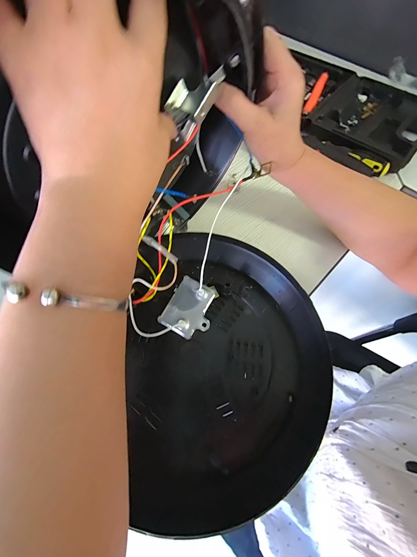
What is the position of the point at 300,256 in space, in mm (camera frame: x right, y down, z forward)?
(122, -30, 328)

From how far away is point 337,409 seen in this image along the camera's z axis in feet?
1.371

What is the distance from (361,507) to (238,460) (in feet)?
0.314

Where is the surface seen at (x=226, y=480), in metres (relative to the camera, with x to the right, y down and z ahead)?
(0.014, 0.160, 0.197)

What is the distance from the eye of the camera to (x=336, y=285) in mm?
704

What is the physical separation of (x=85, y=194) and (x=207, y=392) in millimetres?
205

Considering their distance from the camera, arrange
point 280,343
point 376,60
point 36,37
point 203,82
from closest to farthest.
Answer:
point 36,37
point 203,82
point 280,343
point 376,60

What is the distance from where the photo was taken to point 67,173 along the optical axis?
0.127 metres

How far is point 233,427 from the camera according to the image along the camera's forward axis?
0.226m

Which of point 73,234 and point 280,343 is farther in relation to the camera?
point 280,343

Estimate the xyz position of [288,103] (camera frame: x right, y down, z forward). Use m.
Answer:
(0.071, -0.154, 0.219)

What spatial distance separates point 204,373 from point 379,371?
34.2cm

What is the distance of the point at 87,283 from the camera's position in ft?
0.382

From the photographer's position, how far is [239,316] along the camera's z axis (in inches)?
10.97

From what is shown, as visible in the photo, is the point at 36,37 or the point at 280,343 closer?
the point at 36,37

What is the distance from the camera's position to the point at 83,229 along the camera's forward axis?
0.125 meters

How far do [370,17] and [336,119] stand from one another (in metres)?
0.291

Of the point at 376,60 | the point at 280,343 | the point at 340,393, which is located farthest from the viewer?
the point at 376,60

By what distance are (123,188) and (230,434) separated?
0.716 ft

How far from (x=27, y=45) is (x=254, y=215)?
11.33 inches

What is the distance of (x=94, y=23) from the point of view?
0.111 m

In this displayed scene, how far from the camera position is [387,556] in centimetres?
15.9

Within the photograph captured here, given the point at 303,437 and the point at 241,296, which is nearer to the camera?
the point at 303,437
